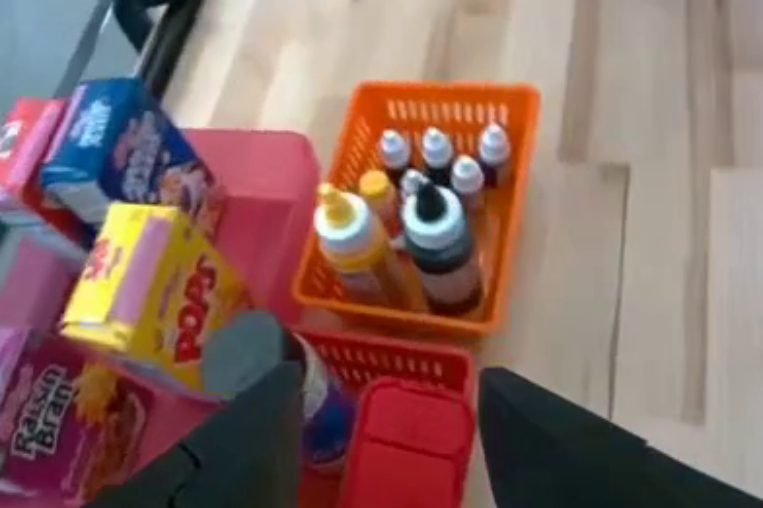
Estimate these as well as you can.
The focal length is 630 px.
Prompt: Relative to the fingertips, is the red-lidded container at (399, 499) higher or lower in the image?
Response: Lower.

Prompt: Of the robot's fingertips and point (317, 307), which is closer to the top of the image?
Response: Point (317, 307).

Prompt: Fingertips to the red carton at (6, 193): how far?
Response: 0.309 meters.

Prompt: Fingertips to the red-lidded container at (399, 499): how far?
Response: 0.158 meters.

